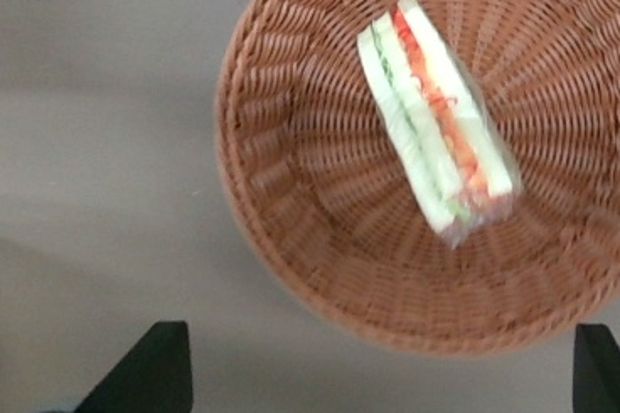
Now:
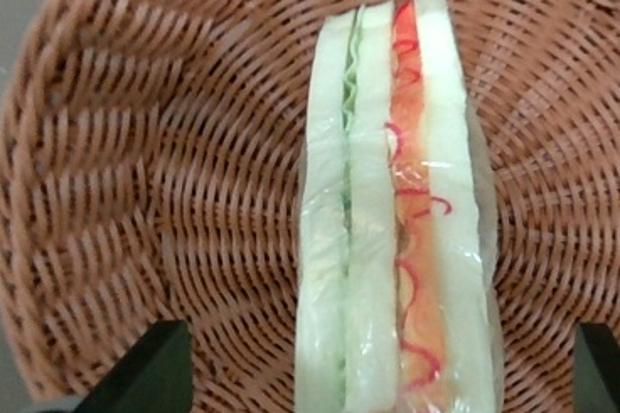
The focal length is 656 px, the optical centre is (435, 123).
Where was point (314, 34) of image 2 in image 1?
[354, 46]
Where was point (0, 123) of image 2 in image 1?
[218, 158]
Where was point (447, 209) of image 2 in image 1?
[455, 101]
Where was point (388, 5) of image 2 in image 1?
[386, 15]
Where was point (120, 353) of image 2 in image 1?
[323, 260]
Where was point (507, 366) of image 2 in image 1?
[537, 186]
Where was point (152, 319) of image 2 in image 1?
[331, 240]
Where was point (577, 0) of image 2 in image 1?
out of view
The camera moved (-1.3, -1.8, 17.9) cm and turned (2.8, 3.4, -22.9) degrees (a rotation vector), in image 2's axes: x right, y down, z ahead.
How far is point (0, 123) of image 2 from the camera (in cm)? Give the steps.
In image 1: (218, 158)
Lens distortion: small
Without the rotation = (218, 158) rotated by (-2.8, -3.4, 22.9) degrees = (172, 93)
Shift in x = 172 - 0 = 172 px
Pixels from centre = 172 - 435 = -263 px
Depth = (focal length * move right - pixels from centre * move ahead) / shift = (656 * (-1.3) - (-263) * 17.9) / 172 = (-852.8 - (-4707.7)) / 172 = 3854.9 / 172 = 22.4 cm
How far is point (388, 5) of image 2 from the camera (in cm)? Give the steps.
In image 1: (386, 15)
Lens distortion: small
Without the rotation = (386, 15) rotated by (-2.8, -3.4, 22.9) degrees = (388, 28)
Shift in y = 28 - 5 = 23 px
Pixels from centre = 28 - 123 = -95 px
Depth = (focal length * move down - pixels from centre * move ahead) / shift = (656 * (-1.8) - (-95) * 17.9) / 23 = (-1180.8 - (-1700.5)) / 23 = 519.7 / 23 = 22.6 cm
